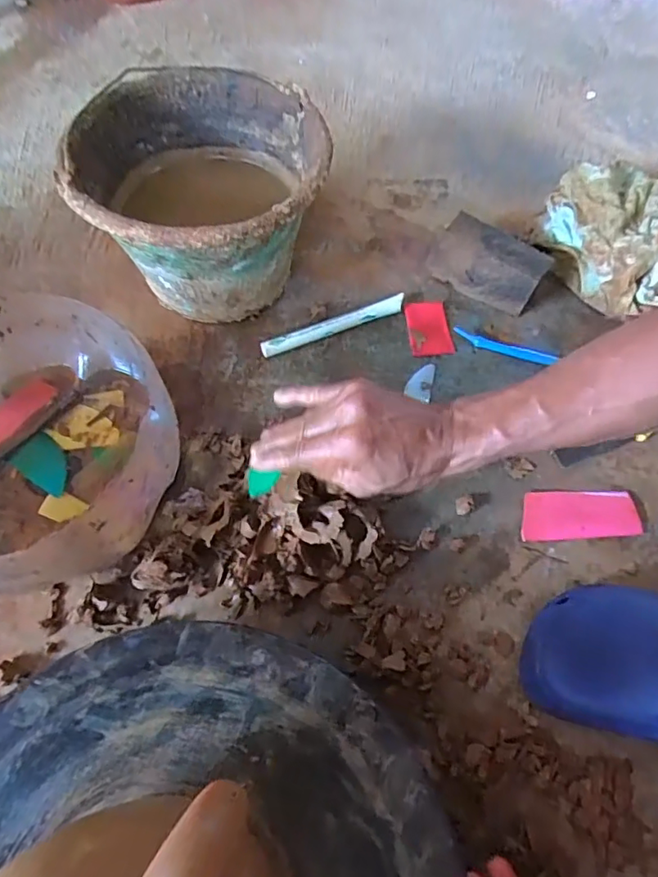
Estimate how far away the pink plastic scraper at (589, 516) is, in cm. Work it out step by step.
Endpoints: (522, 516), (641, 517)
True size ≈ 11.3 cm
Size in the image = √((641 - 522)² + (517 - 516)²) = 119 px
Focal length ≈ 550 px
Distance = focal length · true size / size in the image = 550 · 11.3 / 119 = 52.2 cm
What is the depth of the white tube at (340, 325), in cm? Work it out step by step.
Endpoints: (261, 352), (403, 302)
True size ≈ 17.1 cm
Size in the image = √((403 - 261)² + (352 - 302)²) = 151 px
Distance = focal length · true size / size in the image = 550 · 17.1 / 151 = 62.3 cm
